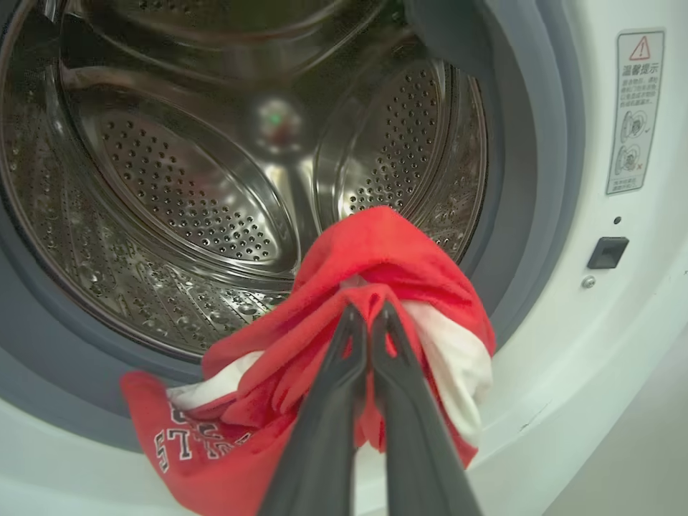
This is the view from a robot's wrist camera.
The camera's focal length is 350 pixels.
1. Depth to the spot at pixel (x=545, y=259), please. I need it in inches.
7.5 inches from the camera.
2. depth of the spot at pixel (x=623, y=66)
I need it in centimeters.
Its depth is about 13.8 centimeters.
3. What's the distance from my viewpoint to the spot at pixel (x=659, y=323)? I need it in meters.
Maybe 0.211 meters.
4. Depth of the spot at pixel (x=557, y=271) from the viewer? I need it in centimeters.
Looks like 19.9 centimeters.
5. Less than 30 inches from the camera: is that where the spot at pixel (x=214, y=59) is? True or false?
true
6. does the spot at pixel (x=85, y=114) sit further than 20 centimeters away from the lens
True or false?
true
